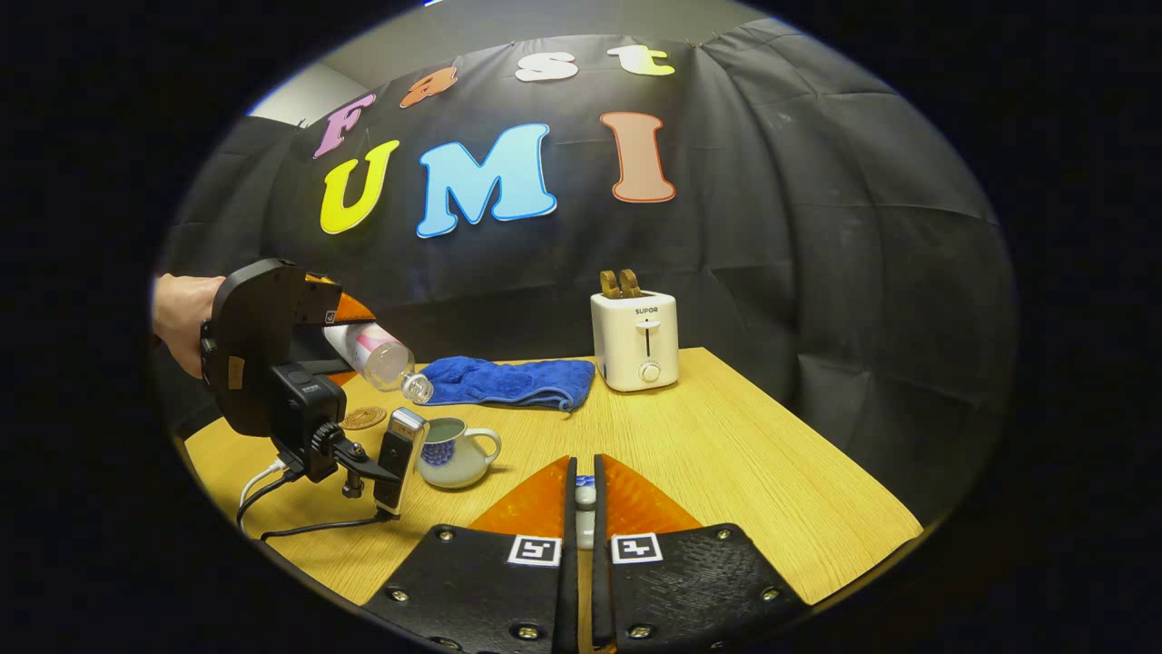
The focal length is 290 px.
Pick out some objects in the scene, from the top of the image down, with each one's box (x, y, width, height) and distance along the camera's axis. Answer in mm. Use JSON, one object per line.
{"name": "colorful letter", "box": [600, 112, 76, 91], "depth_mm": 582}
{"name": "colorful letter", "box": [417, 124, 139, 114], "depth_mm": 563}
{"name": "white toaster", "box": [591, 290, 87, 101], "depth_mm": 432}
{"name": "blue towel", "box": [422, 356, 174, 56], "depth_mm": 430}
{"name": "brown round coaster", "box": [339, 407, 48, 23], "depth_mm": 377}
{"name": "white ceramic mug", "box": [417, 417, 84, 72], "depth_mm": 230}

